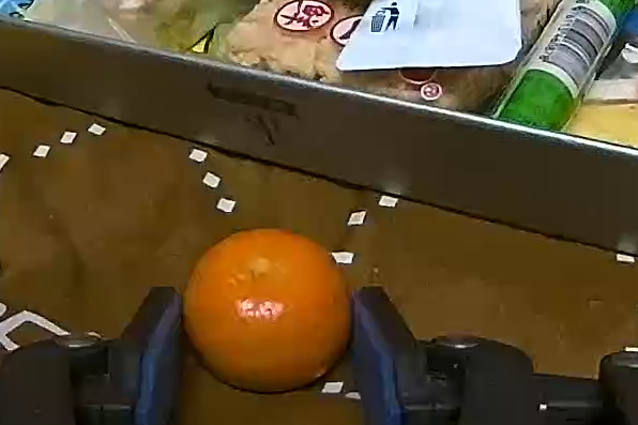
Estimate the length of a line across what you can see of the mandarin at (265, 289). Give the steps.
Physical span ≈ 2.9 cm
Edge pixels: (263, 229), (270, 393)
Span in the image = sqrt((270 - 263)^2 + (393 - 229)^2) = 164 px
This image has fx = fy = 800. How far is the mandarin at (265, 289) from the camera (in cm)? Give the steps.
Depth = focal length * physical span / span in the image = 800 * 2.9 / 164 = 14.1 cm
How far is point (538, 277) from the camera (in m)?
0.162
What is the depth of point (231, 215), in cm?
19.9
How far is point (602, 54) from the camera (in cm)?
20.1
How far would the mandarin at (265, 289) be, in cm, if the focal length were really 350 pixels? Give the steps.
Depth = focal length * physical span / span in the image = 350 * 2.9 / 164 = 6.2 cm
